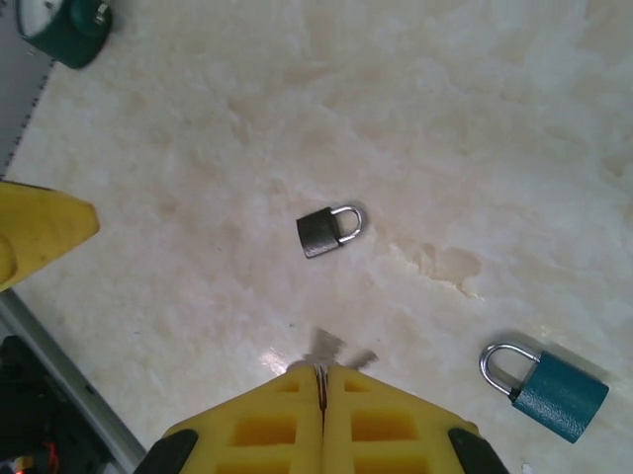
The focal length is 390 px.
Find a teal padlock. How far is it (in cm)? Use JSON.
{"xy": [559, 395], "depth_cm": 21.2}
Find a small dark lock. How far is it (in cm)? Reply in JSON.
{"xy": [319, 232], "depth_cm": 28.5}
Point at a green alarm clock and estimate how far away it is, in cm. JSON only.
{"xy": [69, 30], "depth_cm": 39.9}
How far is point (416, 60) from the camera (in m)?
0.282
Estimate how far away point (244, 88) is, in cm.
34.5
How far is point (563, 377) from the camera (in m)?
0.213
